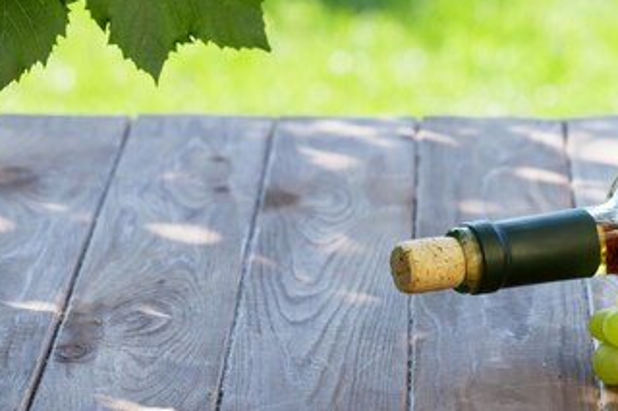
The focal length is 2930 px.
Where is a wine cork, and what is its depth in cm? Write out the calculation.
Position in the image: (427, 265)
Edge pixels: (391, 269), (464, 261)
Apparent size = √((464 - 391)² + (269 - 261)²) = 73 px
True size ≈ 3.0 cm
Distance from the camera = focal length × true size / apparent size = 2930 × 3.0 / 73 = 120.4 cm
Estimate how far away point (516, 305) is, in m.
1.288
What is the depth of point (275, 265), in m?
1.334
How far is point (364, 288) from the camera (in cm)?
130.8
